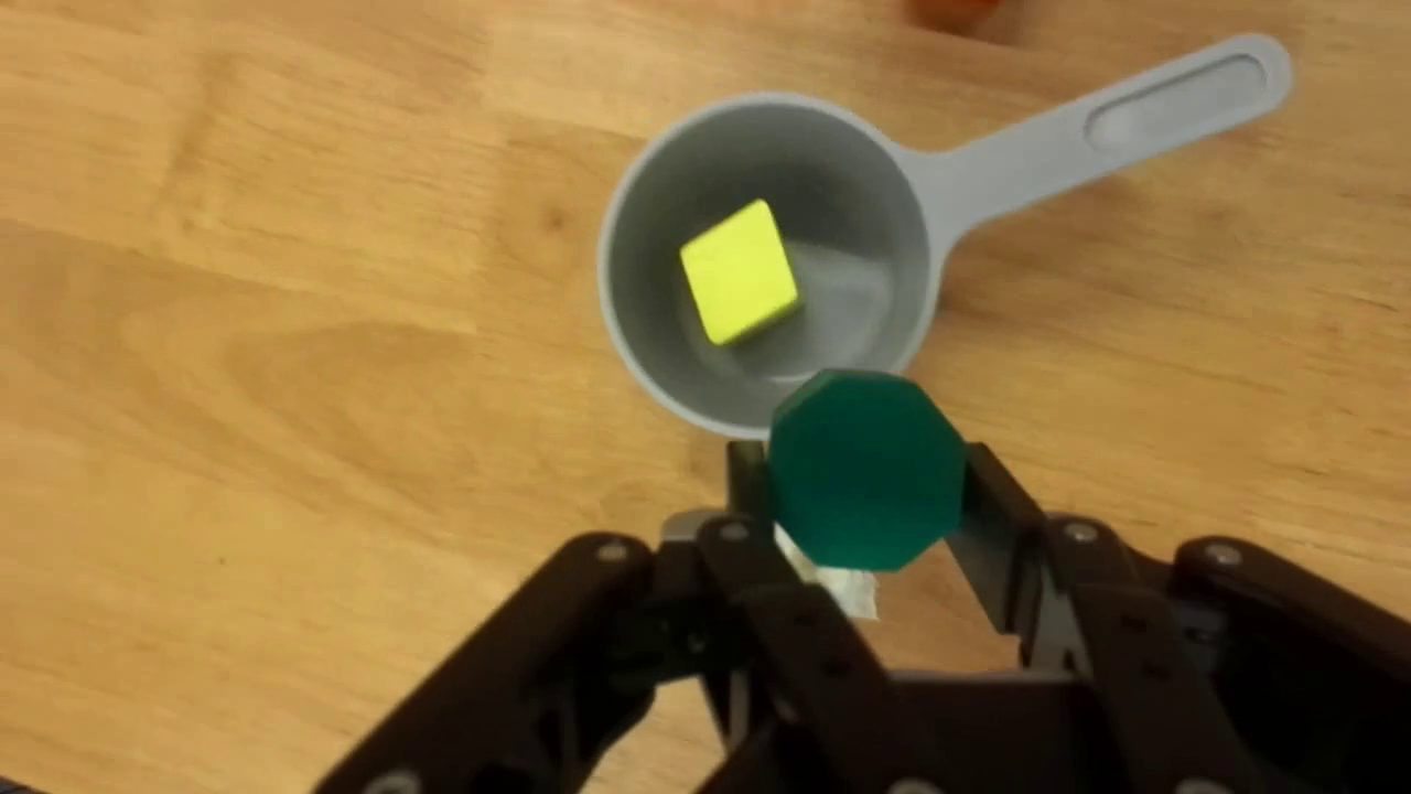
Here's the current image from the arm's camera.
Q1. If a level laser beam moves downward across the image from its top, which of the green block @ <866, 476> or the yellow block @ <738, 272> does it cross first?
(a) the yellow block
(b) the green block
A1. a

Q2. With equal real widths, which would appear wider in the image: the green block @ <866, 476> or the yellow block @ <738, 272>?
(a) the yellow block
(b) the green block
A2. b

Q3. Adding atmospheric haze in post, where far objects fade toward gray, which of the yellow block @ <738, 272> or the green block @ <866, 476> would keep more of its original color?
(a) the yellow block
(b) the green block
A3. b

